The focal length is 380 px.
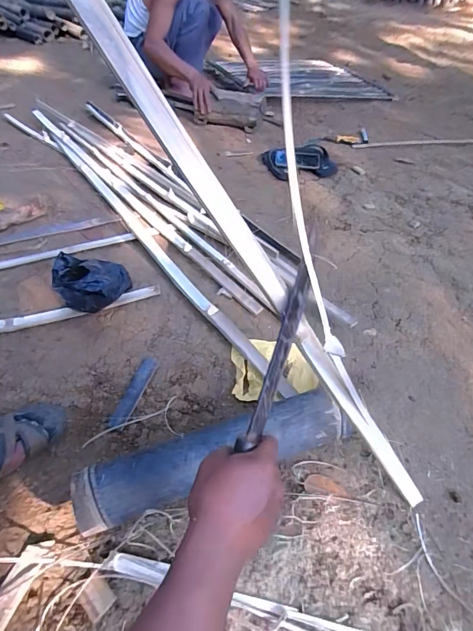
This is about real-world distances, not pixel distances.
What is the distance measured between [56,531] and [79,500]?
4.44 inches

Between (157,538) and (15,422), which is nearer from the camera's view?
(157,538)

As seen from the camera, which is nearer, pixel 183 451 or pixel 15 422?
pixel 183 451

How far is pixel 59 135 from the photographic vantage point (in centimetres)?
162.7

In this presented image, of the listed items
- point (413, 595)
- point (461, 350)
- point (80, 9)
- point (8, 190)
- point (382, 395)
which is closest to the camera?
point (80, 9)

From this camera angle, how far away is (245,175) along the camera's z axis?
4.778 feet

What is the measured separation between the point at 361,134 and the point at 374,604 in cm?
177.6

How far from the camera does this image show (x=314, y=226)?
4.021 ft

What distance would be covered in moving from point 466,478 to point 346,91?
2.13 meters

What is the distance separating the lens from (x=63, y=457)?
69.3 centimetres

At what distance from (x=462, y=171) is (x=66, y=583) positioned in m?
1.83

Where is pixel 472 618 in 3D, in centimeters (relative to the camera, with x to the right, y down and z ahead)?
(32.4, 41.7, 52.8)

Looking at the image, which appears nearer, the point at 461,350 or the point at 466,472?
the point at 466,472

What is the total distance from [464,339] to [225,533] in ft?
2.55

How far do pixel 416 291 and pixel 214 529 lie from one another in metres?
0.87

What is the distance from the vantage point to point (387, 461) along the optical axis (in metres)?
0.57

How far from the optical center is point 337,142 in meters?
1.68

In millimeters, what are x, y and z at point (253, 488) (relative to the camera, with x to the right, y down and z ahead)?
(16, 161, 357)

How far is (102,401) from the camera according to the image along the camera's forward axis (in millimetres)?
761

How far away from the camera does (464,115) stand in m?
2.12

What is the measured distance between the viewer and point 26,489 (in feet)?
2.13

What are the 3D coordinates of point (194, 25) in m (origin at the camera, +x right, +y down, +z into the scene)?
(-0.194, -1.352, 1.787)

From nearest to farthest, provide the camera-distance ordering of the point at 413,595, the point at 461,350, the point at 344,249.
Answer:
the point at 413,595
the point at 461,350
the point at 344,249
